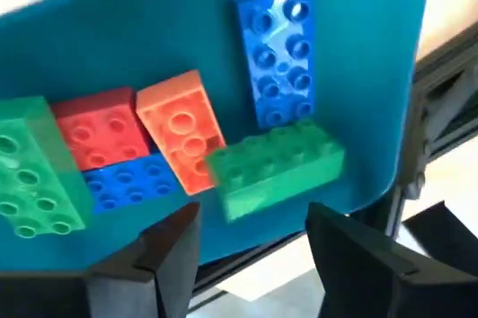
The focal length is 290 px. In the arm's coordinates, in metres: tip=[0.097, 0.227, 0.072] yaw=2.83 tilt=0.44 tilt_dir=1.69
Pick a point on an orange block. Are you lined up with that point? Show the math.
Orange block: pixel (173, 110)
Where the gripper would land: (224, 107)
Gap right in the image ≈ -0.027 m
Gap up in the image ≈ 0.015 m
Image right, in the arm's axes = (cos(yaw), sin(yaw)) = (cos(2.83), sin(2.83)) = (-0.952, 0.307)
Image up, in the arm's axes = (-sin(yaw), cos(yaw)) = (-0.307, -0.952)
Move = gap right * image right + gap up * image up = -0.027 * (-0.952, 0.307) + 0.015 * (-0.307, -0.952) = (0.021, -0.023) m
New position = tip + move = (0.097, 0.227) + (0.021, -0.023) = (0.118, 0.204) m
Length of the move = sqrt(0.021^2 + (-0.023)^2) = 0.031 m
Lined up (within 0.02 m)? 0.031 >= 0.02, so no
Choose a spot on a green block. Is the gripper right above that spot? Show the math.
Green block: pixel (2, 138)
Where the gripper would land: (224, 107)
Gap right in the image ≈ -0.094 m
Gap up in the image ≈ 0.017 m (measured in the arm's xy plane; from this camera angle, the point appears below the landing spot)
Image right, in the arm's axes = (cos(yaw), sin(yaw)) = (cos(2.83), sin(2.83)) = (-0.952, 0.307)
Image up, in the arm's axes = (-sin(yaw), cos(yaw)) = (-0.307, -0.952)
Move = gap right * image right + gap up * image up = -0.094 * (-0.952, 0.307) + 0.017 * (-0.307, -0.952) = (0.084, -0.045) m
New position = tip + move = (0.097, 0.227) + (0.084, -0.045) = (0.181, 0.182) m
Length of the move = sqrt(0.084^2 + (-0.045)^2) = 0.095 m
Lined up (within 0.02 m)? 0.095 >= 0.02, so no
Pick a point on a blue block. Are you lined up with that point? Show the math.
Blue block: pixel (276, 20)
Where the gripper would land: (224, 107)
Gap right in the image ≈ 0.019 m
Gap up in the image ≈ 0.050 m
Image right, in the arm's axes = (cos(yaw), sin(yaw)) = (cos(2.83), sin(2.83)) = (-0.952, 0.307)
Image up, in the arm's axes = (-sin(yaw), cos(yaw)) = (-0.307, -0.952)
Move = gap right * image right + gap up * image up = 0.019 * (-0.952, 0.307) + 0.050 * (-0.307, -0.952) = (-0.033, -0.042) m
New position = tip + move = (0.097, 0.227) + (-0.033, -0.042) = (0.064, 0.185) m
Length of the move = sqrt((-0.033)^2 + (-0.042)^2) = 0.053 m
Lined up (within 0.02 m)? 0.053 >= 0.02, so no
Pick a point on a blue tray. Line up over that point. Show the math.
Blue tray: pixel (70, 48)
Where the gripper would land: (224, 107)
Gap right in the image ≈ -0.068 m
Gap up in the image ≈ 0.037 m
Image right, in the arm's axes = (cos(yaw), sin(yaw)) = (cos(2.83), sin(2.83)) = (-0.952, 0.307)
Image up, in the arm's axes = (-sin(yaw), cos(yaw)) = (-0.307, -0.952)
Move = gap right * image right + gap up * image up = -0.068 * (-0.952, 0.307) + 0.037 * (-0.307, -0.952) = (0.053, -0.056) m
New position = tip + move = (0.097, 0.227) + (0.053, -0.056) = (0.150, 0.171) m
Length of the move = sqrt(0.053^2 + (-0.056)^2) = 0.077 m
Lined up already (within 0.02 m)? 0.077 >= 0.02, so no
